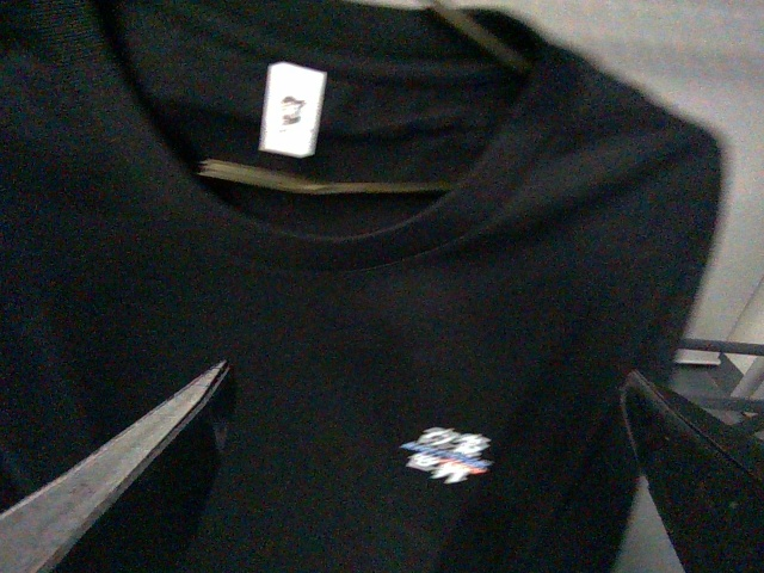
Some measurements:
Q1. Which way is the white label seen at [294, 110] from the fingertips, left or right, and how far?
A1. From here, 0.043 m to the left.

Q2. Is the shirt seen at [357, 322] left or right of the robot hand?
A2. I'd say left.

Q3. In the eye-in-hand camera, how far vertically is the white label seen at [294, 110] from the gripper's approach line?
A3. Target offset 0.038 m up.

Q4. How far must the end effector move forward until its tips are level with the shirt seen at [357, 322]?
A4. The shirt seen at [357, 322] is 0.110 m ahead.

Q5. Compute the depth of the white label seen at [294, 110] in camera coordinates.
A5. Estimated at 0.187 m.

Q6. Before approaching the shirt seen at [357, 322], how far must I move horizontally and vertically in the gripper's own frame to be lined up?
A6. Go 0.020 m to the left and 0.055 m down.

